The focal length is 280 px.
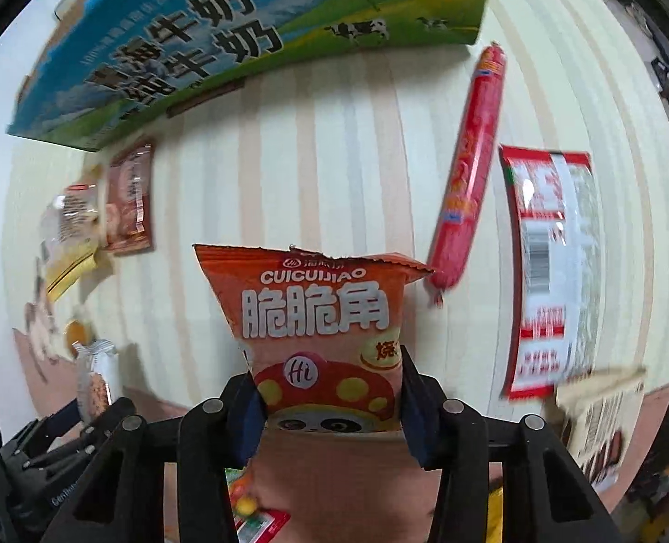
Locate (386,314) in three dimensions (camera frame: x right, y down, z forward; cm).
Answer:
(1.4, 1.2, 7.8)

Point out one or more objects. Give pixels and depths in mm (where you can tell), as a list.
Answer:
- orange crispy snack bag (320,334): 79 mm
- red-white packet (551,265): 109 mm
- red sausage (470,168): 113 mm
- blue-green milk carton box (242,44)

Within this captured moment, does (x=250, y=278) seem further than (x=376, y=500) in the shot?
No

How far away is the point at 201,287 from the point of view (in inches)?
5.94

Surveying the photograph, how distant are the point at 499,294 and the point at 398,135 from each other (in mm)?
90

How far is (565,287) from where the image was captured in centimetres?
10.8

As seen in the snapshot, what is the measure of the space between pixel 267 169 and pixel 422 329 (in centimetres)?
11.1

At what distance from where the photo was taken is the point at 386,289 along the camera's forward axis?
0.255 ft

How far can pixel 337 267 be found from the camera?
0.262ft

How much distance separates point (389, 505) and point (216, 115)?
0.896 feet

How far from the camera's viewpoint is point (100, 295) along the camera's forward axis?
7.00 inches

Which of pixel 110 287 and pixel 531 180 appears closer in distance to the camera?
pixel 531 180

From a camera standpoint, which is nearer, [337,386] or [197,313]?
[337,386]

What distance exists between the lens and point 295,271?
0.263 ft

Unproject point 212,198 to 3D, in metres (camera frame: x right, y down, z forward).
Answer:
(-0.068, -0.041, 0.146)

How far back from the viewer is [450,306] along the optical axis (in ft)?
0.41

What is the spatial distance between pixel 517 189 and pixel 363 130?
0.08 meters

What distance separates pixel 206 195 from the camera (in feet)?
0.48
